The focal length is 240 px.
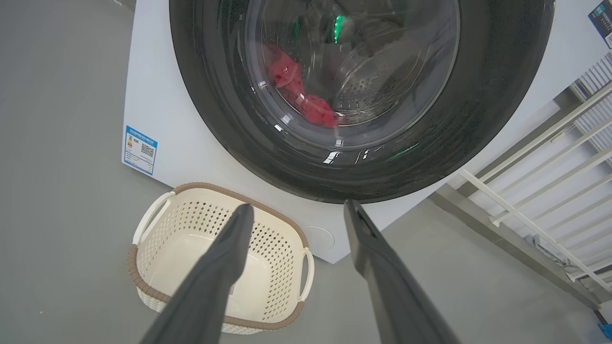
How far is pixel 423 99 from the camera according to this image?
35.8 centimetres

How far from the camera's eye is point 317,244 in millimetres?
587

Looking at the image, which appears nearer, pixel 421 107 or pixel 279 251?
pixel 421 107

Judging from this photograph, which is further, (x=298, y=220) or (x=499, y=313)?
(x=499, y=313)

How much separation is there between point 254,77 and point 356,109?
189 mm

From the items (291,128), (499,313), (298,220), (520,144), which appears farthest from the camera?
(520,144)

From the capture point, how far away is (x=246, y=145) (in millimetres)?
385

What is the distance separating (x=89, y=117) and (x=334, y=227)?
0.646m

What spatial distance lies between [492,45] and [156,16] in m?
0.443

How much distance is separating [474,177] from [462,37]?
1395 mm

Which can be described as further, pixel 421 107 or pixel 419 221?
pixel 419 221

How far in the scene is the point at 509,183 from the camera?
4.471 ft

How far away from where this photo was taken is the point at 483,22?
0.269m

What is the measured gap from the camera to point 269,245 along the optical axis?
52.6 centimetres

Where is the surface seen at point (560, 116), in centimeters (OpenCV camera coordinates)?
(126.6, -25.7, 109.2)

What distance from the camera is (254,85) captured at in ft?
1.215

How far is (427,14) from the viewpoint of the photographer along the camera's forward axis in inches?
12.24

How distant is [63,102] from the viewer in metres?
0.535

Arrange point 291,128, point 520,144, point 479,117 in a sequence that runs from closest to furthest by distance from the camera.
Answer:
point 479,117, point 291,128, point 520,144

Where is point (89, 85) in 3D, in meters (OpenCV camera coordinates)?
(-0.576, -0.222, 0.603)

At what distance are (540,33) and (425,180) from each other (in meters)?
0.228

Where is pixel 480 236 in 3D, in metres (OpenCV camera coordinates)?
(1.072, 0.421, 1.398)

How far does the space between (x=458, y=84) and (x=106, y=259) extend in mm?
629
